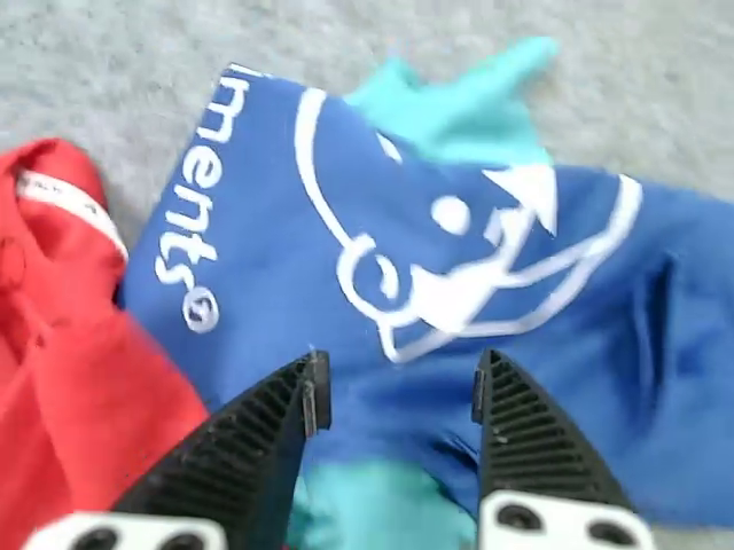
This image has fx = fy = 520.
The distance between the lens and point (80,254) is 17 cm.
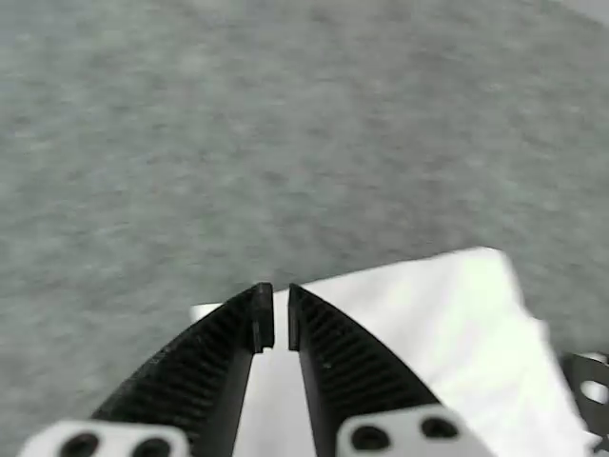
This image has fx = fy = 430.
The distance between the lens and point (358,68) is 23 cm.
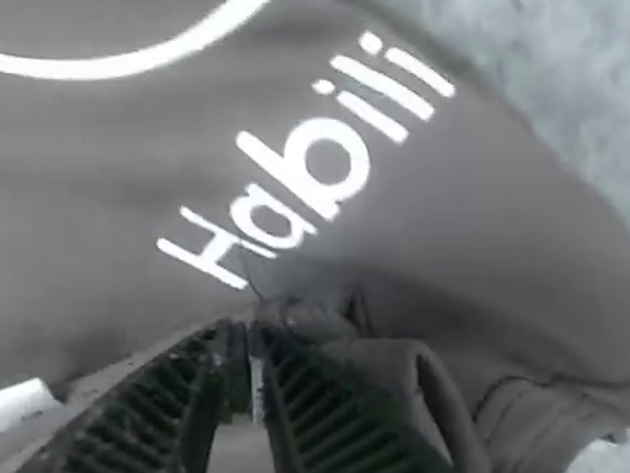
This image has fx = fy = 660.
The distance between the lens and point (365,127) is 13 cm.
